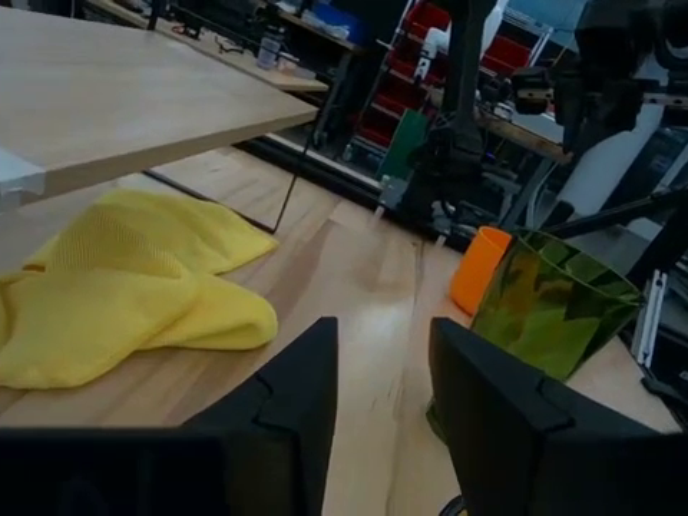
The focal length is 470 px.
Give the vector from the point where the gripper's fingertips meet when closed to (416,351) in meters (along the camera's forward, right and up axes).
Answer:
(0.331, 0.058, -0.070)

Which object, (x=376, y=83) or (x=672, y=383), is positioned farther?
(x=376, y=83)

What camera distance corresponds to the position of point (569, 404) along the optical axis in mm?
64

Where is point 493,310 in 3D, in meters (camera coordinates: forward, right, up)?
(0.319, 0.103, -0.036)

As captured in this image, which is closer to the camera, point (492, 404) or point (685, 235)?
point (492, 404)

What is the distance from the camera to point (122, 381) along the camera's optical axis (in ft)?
0.913

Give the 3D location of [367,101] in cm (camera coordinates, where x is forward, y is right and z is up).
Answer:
(358.4, 18.4, 121.0)

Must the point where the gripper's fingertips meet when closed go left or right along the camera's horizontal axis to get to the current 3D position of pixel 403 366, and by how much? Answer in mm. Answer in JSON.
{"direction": "right", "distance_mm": 42}

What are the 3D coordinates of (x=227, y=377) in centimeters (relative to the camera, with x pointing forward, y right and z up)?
(31.6, -7.9, -8.2)

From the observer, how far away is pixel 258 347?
354 millimetres

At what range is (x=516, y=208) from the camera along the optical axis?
2459 millimetres

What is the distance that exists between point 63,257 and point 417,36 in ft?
11.703

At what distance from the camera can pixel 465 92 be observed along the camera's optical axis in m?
0.683

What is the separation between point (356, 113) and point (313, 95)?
1.469 m

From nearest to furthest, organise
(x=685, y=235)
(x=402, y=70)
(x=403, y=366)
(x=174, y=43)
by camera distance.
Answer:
(x=403, y=366) < (x=174, y=43) < (x=685, y=235) < (x=402, y=70)

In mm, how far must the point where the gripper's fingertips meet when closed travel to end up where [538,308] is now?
213

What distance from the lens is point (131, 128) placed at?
228 mm

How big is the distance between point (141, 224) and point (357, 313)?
21.2cm

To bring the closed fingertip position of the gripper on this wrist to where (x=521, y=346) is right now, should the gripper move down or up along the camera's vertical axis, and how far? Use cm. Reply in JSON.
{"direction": "down", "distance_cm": 3.8}

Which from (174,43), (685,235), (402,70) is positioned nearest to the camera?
(174,43)

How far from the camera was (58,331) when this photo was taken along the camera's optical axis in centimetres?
26.7

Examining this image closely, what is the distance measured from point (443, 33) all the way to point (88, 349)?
2.303 meters

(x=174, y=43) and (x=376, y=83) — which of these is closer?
(x=174, y=43)

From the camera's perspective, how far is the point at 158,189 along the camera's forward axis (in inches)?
20.57

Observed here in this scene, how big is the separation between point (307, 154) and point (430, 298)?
376 mm

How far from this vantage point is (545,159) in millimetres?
2293

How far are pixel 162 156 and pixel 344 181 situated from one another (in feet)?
1.796
